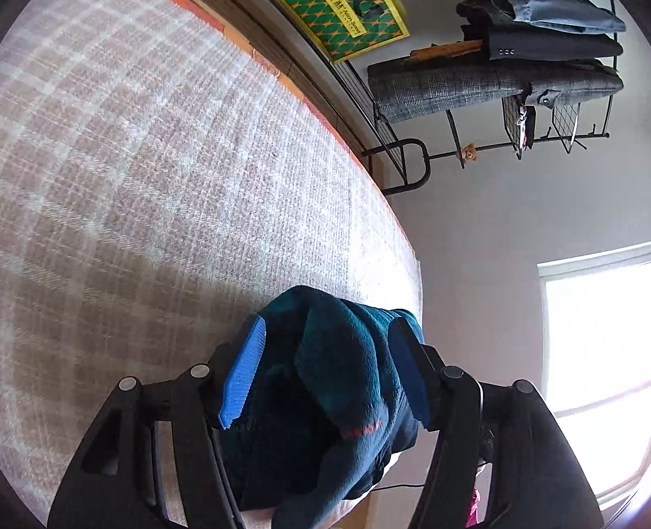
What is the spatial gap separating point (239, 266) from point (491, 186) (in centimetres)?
155.6

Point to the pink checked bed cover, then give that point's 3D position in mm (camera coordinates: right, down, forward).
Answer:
(156, 178), at (-121, -61, 150)

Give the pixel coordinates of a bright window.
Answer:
(602,368)

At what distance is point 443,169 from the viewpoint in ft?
4.752

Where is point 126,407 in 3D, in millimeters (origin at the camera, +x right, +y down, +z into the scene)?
(-61, 45, 53)

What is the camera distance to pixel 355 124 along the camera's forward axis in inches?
51.61

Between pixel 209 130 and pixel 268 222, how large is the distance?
10.5 cm

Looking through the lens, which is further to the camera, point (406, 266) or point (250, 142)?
point (406, 266)

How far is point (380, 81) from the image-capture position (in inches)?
25.75

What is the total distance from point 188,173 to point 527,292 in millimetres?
1464

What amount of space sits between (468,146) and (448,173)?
418 mm

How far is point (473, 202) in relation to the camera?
130.8 centimetres

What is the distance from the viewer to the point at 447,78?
1.842 ft

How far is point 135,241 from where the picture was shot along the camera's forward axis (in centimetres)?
13.5

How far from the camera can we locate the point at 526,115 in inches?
26.26

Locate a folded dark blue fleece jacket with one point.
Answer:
[350,389]

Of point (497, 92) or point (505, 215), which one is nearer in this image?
point (497, 92)

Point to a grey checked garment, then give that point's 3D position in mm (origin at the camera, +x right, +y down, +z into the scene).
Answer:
(472,90), at (446, -523, 559)

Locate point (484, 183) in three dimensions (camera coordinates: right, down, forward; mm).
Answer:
(950, -481, 1289)

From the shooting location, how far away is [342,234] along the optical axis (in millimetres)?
376
